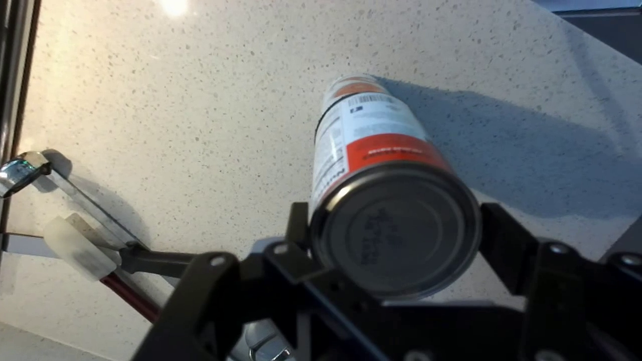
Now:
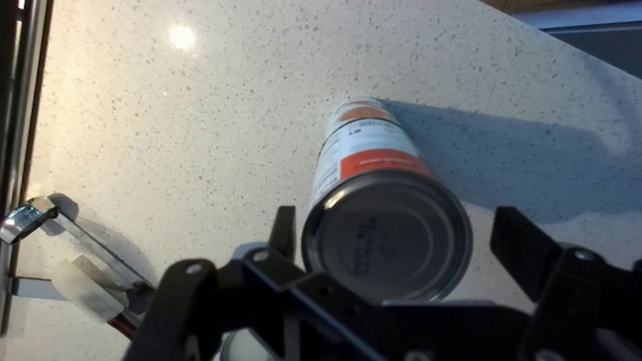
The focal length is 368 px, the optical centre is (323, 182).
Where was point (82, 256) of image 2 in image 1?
[74, 214]
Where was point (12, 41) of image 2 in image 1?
out of view
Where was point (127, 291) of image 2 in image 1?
[120, 250]
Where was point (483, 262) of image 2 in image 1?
hidden
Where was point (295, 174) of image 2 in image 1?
[291, 139]
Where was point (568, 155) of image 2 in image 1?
[557, 131]
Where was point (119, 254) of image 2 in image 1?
[113, 214]
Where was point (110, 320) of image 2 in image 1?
[102, 278]
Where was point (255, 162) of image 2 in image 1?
[252, 126]
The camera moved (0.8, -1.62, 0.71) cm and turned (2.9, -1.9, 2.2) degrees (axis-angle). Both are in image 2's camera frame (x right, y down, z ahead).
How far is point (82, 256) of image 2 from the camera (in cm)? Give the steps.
In image 1: (74, 214)
Lens distortion: small
With the camera's turn undone = (74, 214) rotated by (-2.9, 1.9, -2.2) degrees = (92, 241)
Parallax in y = 241 - 256 = -15 px
Pixels from centre = 241 - 182 = 59 px
Depth = (focal length · move down - pixels from centre · move ahead) / parallax = (368 · (-1.62) - 59 · 0.71) / (-15) = (-596.16 - 41.89) / (-15) = -638.05 / (-15) = 42.5 cm
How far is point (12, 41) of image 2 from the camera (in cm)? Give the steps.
In image 1: out of view, so can't triangulate
Depth by eye ≈ 32.7 cm
